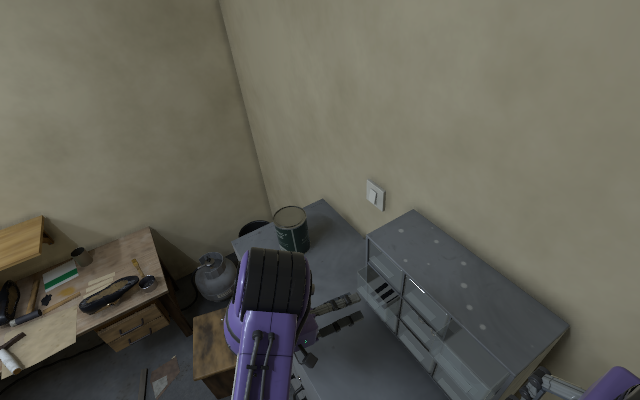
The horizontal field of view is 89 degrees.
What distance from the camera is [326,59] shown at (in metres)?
0.937

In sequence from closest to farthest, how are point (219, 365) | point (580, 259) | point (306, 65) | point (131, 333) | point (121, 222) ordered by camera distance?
1. point (580, 259)
2. point (306, 65)
3. point (219, 365)
4. point (131, 333)
5. point (121, 222)

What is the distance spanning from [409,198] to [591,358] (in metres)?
0.476

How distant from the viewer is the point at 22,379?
1.815 meters

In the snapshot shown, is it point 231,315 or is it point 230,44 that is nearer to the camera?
point 231,315

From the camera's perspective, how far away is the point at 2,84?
4.195 ft

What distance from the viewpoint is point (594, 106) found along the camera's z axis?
0.430 meters

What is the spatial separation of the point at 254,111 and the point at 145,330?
125.4 cm

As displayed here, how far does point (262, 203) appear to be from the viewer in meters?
2.307

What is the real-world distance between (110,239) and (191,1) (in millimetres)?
1336

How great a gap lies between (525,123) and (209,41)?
1.528 meters

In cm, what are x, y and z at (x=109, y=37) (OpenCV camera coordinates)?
(-89.6, -69.2, 137.8)

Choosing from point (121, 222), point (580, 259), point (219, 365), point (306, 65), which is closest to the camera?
point (580, 259)

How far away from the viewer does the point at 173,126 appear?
170.7 centimetres

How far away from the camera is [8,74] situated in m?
1.273

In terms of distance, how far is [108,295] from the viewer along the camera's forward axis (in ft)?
4.817

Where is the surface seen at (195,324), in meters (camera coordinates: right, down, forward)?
(-0.628, 0.628, 1.632)

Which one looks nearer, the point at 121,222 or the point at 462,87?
the point at 462,87

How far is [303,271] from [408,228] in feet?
1.519

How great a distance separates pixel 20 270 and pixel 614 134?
2350 millimetres

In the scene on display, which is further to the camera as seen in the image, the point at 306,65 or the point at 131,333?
the point at 131,333

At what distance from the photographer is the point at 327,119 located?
1.078 meters

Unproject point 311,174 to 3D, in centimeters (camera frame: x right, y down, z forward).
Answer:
(-3.7, -11.1, 140.3)
